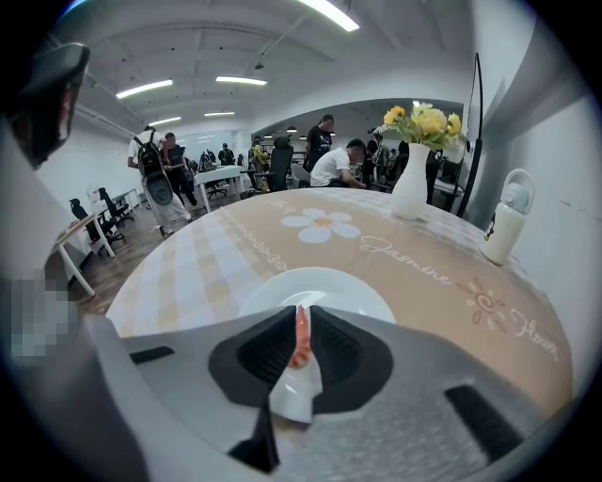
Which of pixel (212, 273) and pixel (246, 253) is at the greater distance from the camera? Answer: pixel (246, 253)
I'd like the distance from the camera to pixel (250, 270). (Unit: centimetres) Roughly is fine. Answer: 20
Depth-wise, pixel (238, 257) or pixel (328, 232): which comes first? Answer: pixel (238, 257)
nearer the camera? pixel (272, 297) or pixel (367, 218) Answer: pixel (272, 297)
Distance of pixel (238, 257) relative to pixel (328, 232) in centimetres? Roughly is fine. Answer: 18
